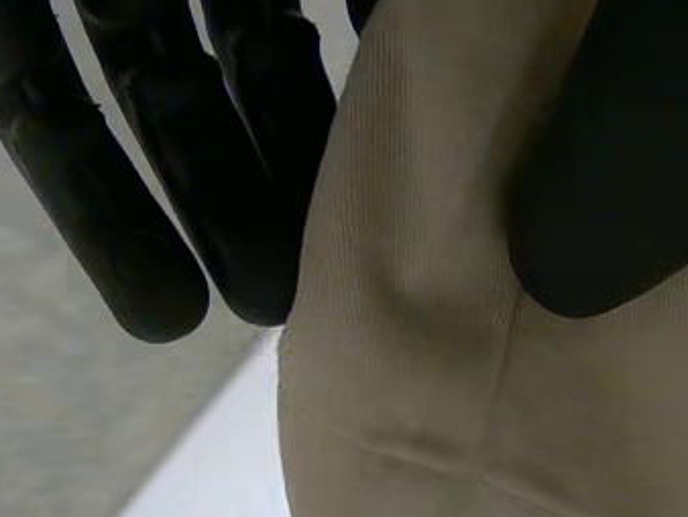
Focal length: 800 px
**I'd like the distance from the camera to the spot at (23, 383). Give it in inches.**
20.3 inches, roughly.

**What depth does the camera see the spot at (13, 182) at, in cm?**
About 51.9 centimeters.

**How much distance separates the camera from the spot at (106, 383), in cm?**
It's 54.0 centimeters away.

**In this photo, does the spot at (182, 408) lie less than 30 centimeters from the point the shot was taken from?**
No.

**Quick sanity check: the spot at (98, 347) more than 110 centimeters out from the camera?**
No.

